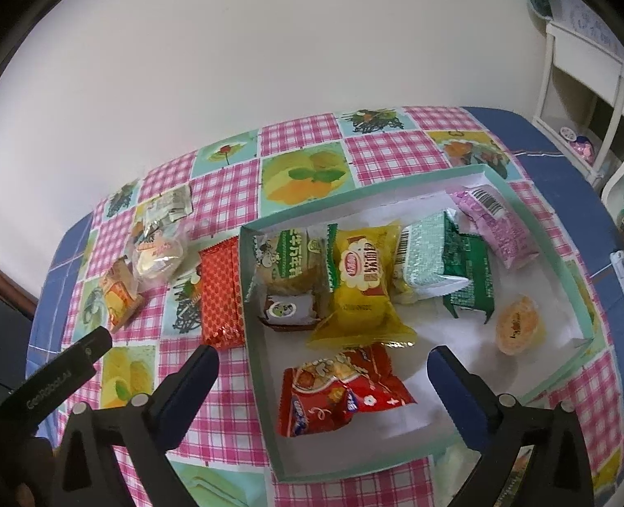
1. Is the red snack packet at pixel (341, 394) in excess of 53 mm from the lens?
Yes.
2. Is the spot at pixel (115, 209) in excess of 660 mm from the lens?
No.
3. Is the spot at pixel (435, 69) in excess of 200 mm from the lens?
Yes.
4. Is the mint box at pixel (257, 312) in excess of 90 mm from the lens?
Yes.
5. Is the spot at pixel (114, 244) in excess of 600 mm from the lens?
No.
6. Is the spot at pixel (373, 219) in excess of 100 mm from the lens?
Yes.
